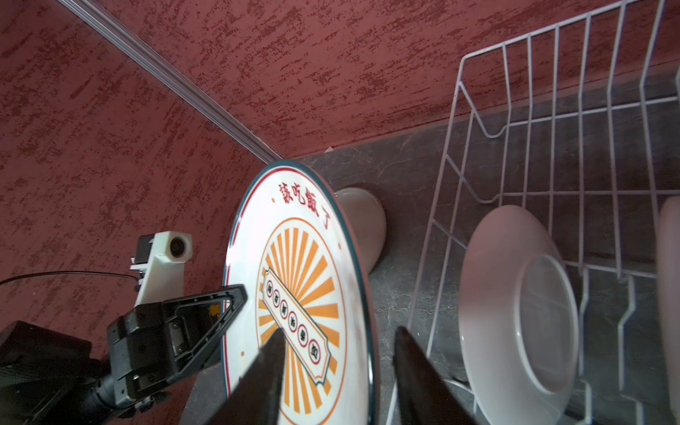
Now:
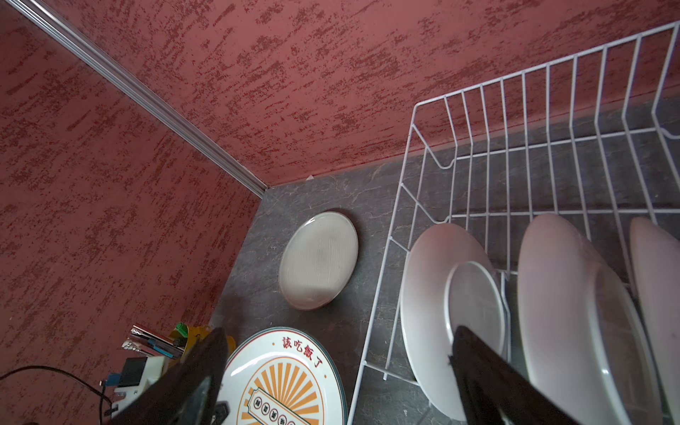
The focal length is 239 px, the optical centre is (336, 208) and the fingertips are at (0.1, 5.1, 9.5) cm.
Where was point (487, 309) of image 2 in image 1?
[559, 311]
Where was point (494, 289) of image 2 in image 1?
[567, 287]
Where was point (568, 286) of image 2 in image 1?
out of view
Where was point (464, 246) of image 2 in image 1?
[535, 234]
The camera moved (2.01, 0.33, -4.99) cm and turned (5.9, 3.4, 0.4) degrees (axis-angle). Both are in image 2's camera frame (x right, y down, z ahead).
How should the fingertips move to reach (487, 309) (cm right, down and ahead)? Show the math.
In image 1: (559, 311)
Lens distortion: small
Corrected for the turn = (559, 311) rotated by (-5.9, -3.4, -0.4) degrees = (545, 334)
Shift in x = 545 - 487 = 58 px
Pixels from centre = 545 - 336 = 209 px
Depth = (focal length * move right - pixels from centre * move ahead) / shift = (239 * 2.01 - 209 * (-4.99)) / 58 = (480.39 - (-1042.91)) / 58 = 1523.3 / 58 = 26.3 cm
Right of the camera ~ 16.8 cm
Down from the camera ~ 10.4 cm
From the fingertips = (right, down, depth) - fingertips = (16.8, 10.4, 26.3) - (0.1, 5.1, 9.5) = (16.7, 5.3, 16.8) cm
Between the fingers? no
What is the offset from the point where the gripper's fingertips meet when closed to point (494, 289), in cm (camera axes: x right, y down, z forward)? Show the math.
In image 1: (567, 287)
Lens distortion: small
Corrected for the turn = (567, 287) rotated by (-5.9, -3.4, -0.4) degrees = (550, 309)
Shift in x = 550 - 494 = 56 px
Pixels from centre = 550 - 336 = 214 px
Depth = (focal length * move right - pixels from centre * move ahead) / shift = (239 * 2.01 - 214 * (-4.99)) / 56 = (480.39 - (-1067.86)) / 56 = 1548.25 / 56 = 27.6 cm
Right of the camera ~ 18.3 cm
Down from the camera ~ 8.8 cm
From the fingertips = (right, down, depth) - fingertips = (18.3, 8.8, 27.6) - (0.1, 5.1, 9.5) = (18.2, 3.7, 18.1) cm
Between the fingers? no
